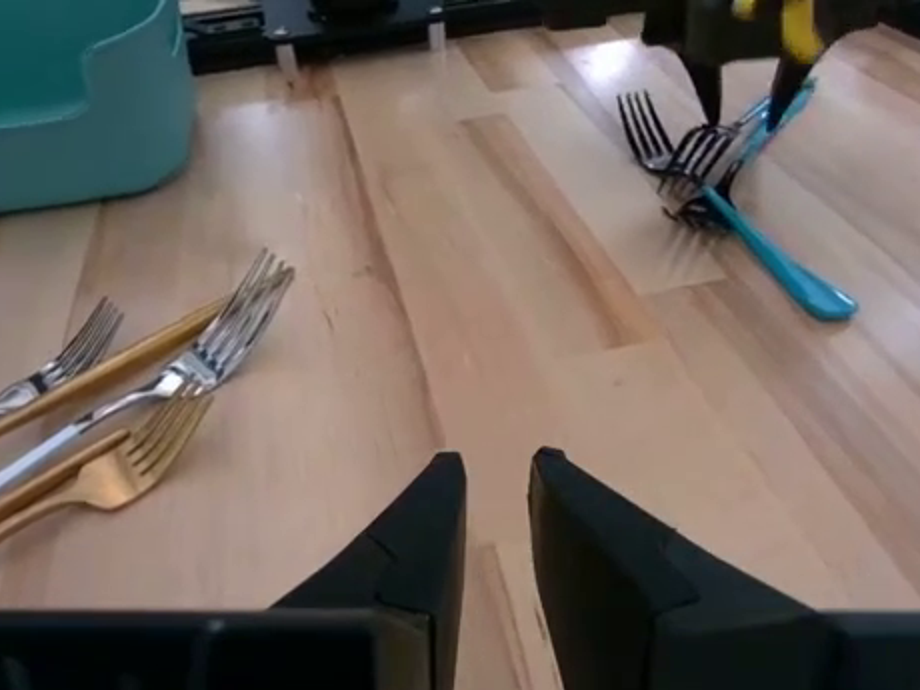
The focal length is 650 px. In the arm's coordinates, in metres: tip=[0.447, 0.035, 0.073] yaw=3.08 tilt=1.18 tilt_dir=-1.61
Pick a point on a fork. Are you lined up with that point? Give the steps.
Fork: pixel (123, 467)
Spot straight below the gripper: (503, 671)
Offset right in the picture ≈ -0.121 m
Offset up in the picture ≈ 0.066 m
Picture right, in the arm's axes = (cos(yaw), sin(yaw)) = (cos(3.08), sin(3.08)) = (-0.998, 0.062)
Picture up, in the arm's axes = (-sin(yaw), cos(yaw)) = (-0.062, -0.998)
Move = offset right * picture right + offset up * picture up = -0.121 * (-0.998, 0.062) + 0.066 * (-0.062, -0.998) = (0.117, -0.073) m
Goal = tip + move = (0.447, 0.035) + (0.117, -0.073) = (0.564, -0.038) m
Length of the move = sqrt(0.117^2 + (-0.073)^2) = 0.138 m
Lined up (within 0.02 m)? 0.138 >= 0.02, so no
